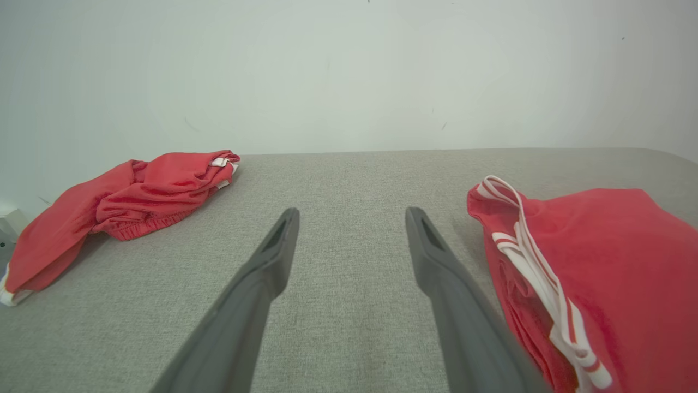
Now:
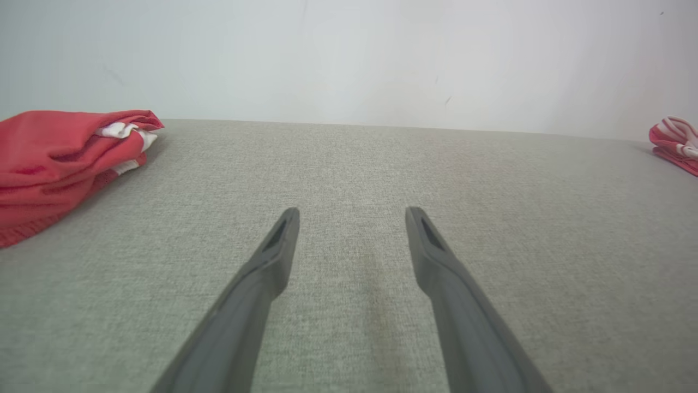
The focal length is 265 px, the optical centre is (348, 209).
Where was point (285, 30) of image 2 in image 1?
[313, 86]
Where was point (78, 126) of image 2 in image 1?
[200, 160]
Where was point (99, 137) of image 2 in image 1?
[211, 166]
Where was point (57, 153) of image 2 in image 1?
[197, 174]
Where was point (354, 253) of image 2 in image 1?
[360, 223]
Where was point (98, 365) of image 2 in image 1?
[232, 272]
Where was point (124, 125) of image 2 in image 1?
[223, 159]
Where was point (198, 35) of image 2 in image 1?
[252, 94]
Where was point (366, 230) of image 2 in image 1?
[367, 212]
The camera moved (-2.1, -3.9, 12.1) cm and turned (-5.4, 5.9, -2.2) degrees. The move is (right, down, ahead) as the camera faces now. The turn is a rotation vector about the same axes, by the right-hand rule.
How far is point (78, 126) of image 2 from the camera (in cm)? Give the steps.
In image 1: (200, 160)
Lens distortion: too large to triangulate
Estimated depth ~ 18.4 cm
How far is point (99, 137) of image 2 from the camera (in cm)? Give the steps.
In image 1: (211, 166)
Lens distortion: too large to triangulate
Estimated depth ~ 19.0 cm
